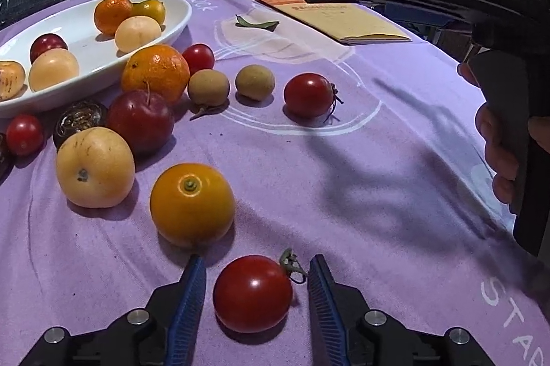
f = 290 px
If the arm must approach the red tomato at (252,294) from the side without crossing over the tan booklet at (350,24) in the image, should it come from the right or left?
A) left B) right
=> A
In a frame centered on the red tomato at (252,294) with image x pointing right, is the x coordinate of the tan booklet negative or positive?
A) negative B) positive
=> B
